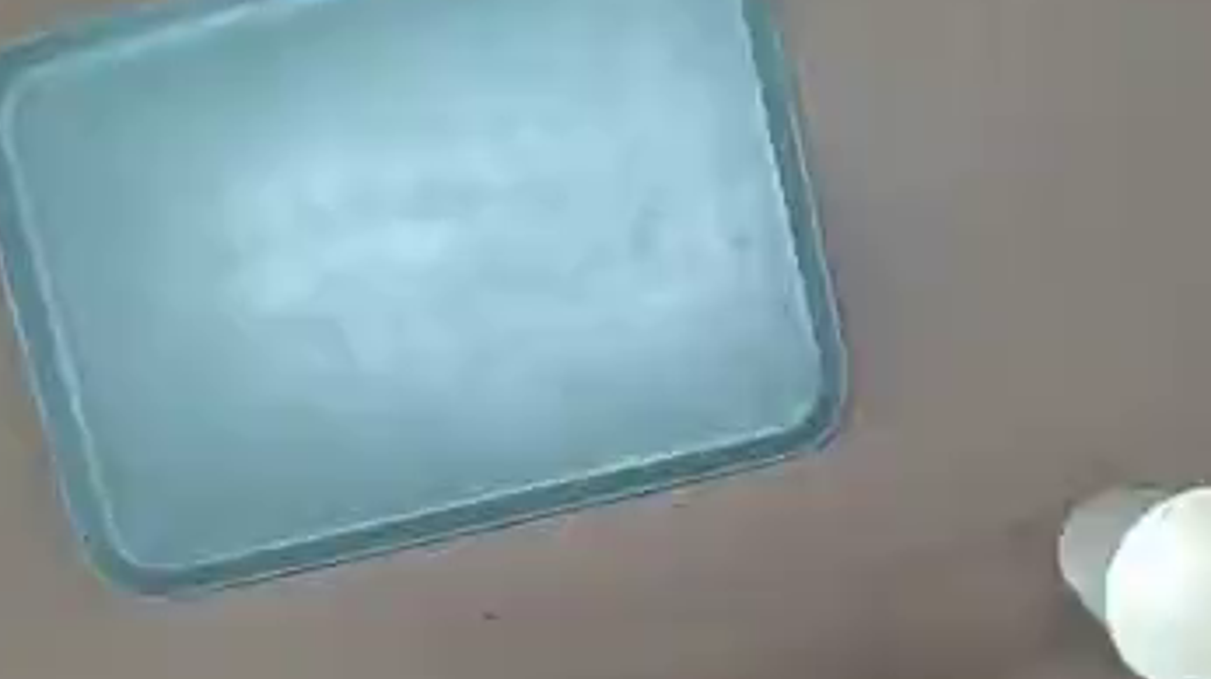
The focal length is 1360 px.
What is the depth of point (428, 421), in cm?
60.0
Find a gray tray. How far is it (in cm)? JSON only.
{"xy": [400, 243], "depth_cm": 59.1}
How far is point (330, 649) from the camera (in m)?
0.618
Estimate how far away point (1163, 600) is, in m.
0.488
